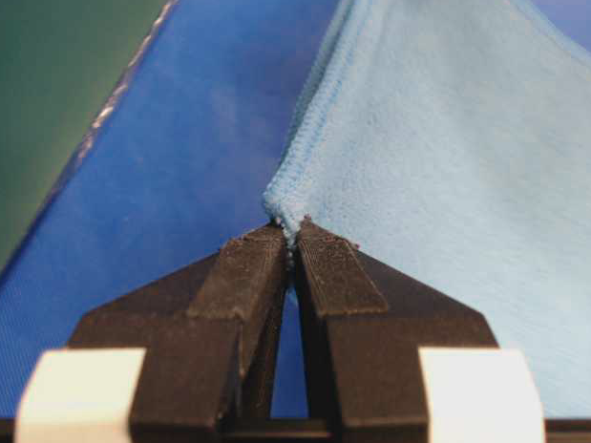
Which is closer to the camera if you compare the point at (x=133, y=198) and the point at (x=123, y=305)?
[A] the point at (x=123, y=305)
[B] the point at (x=133, y=198)
[A]

Depth to the point at (x=234, y=163), please.
[A] 25.6 centimeters
[B] 52.9 centimeters
[A]

The point at (x=539, y=281) — depth?
[A] 12.0 centimeters
[B] 22.0 centimeters
[B]

Work out how far the point at (x=341, y=332) is from the camera's viewpoint.
[A] 14.8 centimeters
[B] 9.1 centimeters
[B]

How much distance separates the camera from the point at (x=156, y=246)?
[A] 14.4 centimeters
[B] 24.7 centimeters
[B]

camera to the point at (x=211, y=28) distance pls
[A] 127.7 centimeters
[B] 271.4 centimeters
[C] 60.1 centimeters
[D] 28.3 centimeters
[D]

